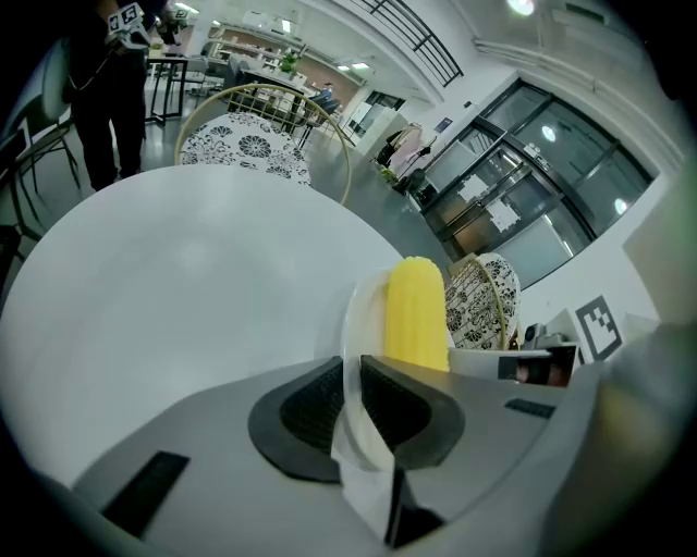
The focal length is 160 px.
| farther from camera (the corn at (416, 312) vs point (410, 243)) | Point (410, 243) |
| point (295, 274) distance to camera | 0.14 m |
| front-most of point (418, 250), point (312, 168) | Point (312, 168) |
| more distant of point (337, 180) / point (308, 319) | Point (337, 180) |
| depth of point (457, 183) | 2.91 m |
